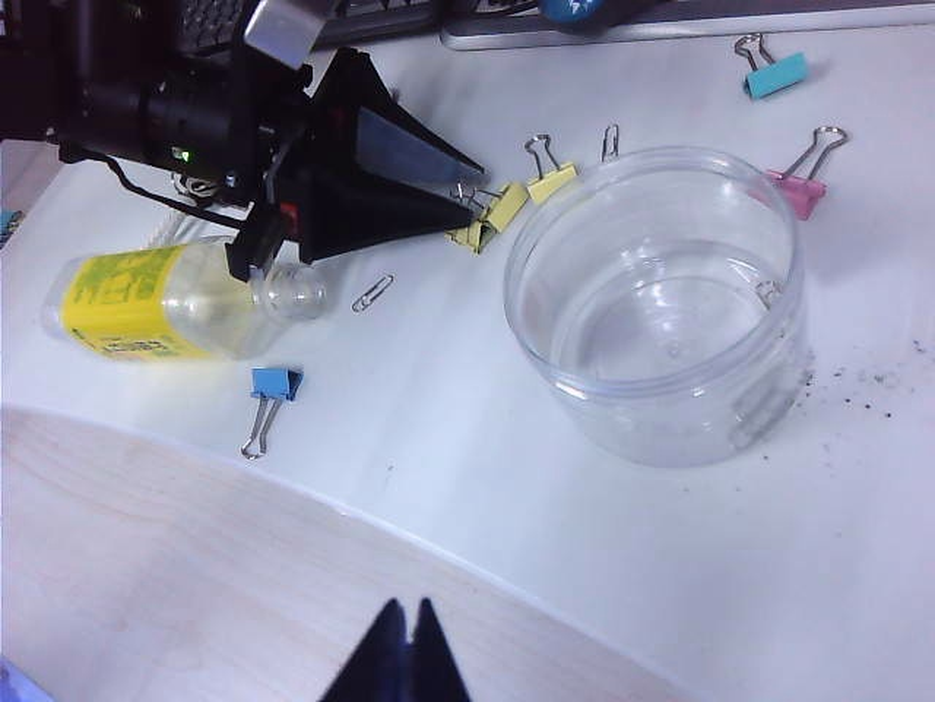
Measured from the blue clip at pixel (786, 72), is the bottle up or down in the camera frame?
Answer:
down
In this wrist-camera shot, is the bottle to the right or the left of the blue clip at pixel (786, 72)?
Answer:
left
If the bottle stays put, which way does the pink clip at pixel (804, 193) go to reach it, right or left?
Answer:
left
Which way in the image, up or down, should the robot move the pink clip at pixel (804, 193) to put it at the blue clip at pixel (786, 72)?
Answer:
up
Determine whether a 30 centimetres forward translation of the gripper moves the fingertips beyond the point level with the bottle. True or false?
Answer:
true
